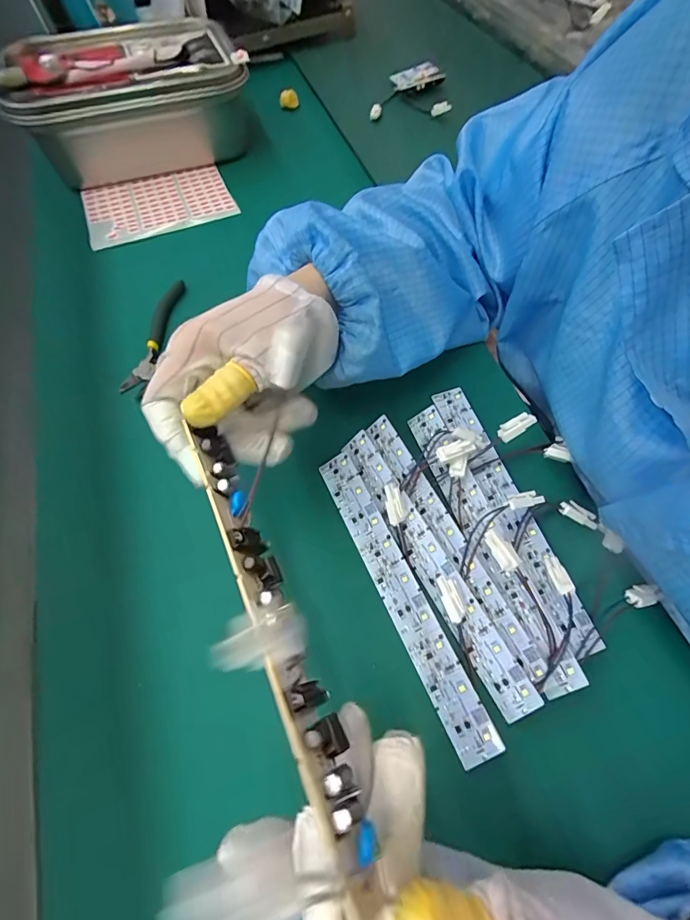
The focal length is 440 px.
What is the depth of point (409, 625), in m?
0.266
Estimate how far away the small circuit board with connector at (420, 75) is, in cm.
56.2
